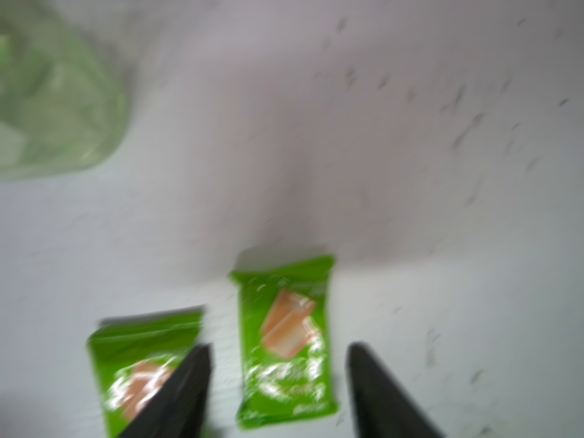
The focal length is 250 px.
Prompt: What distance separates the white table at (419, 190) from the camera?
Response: Maybe 13.8 centimetres.

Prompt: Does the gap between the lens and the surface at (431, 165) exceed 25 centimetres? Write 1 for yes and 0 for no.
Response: 0

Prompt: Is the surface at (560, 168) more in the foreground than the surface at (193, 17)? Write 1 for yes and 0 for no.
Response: 0

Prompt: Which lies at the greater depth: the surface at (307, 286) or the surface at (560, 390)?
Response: The surface at (560, 390) is further away.

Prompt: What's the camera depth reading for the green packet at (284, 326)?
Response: Close to 12.0 centimetres.

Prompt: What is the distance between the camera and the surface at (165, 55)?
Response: Somewhere near 11.5 centimetres.

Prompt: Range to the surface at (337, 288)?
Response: Looks like 13.5 centimetres.

